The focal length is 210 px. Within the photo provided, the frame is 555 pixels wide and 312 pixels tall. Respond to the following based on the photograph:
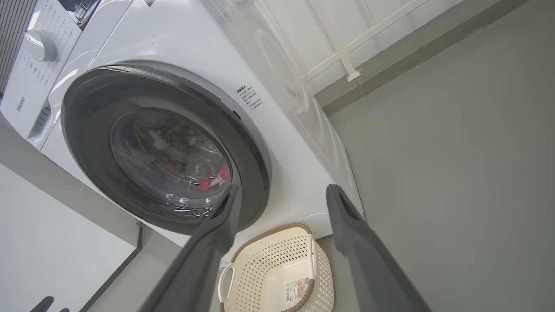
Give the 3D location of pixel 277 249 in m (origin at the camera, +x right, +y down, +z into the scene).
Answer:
(-0.003, 0.305, 0.670)

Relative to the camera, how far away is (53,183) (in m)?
1.526

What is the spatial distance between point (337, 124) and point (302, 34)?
1.990ft

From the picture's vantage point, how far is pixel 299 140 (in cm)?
46.2

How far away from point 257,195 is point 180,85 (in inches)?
10.71

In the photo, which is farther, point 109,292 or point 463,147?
point 109,292

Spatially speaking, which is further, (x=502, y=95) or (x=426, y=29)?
(x=426, y=29)

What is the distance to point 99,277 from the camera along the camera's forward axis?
5.276 feet

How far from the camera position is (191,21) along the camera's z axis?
14.05 inches

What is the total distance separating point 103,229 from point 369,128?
2.016 m

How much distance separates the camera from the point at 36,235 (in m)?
1.392

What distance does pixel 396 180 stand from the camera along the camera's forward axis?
678 millimetres

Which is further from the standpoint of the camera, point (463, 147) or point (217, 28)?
point (463, 147)

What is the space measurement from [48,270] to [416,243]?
237.0 centimetres

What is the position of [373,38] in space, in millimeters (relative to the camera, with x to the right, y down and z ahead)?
(576, -703, 1320)

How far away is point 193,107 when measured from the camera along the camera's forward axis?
39.2cm

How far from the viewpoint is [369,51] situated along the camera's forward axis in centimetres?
136.0

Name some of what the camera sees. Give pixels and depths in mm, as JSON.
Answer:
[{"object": "control dial", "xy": [41, 44], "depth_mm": 382}]
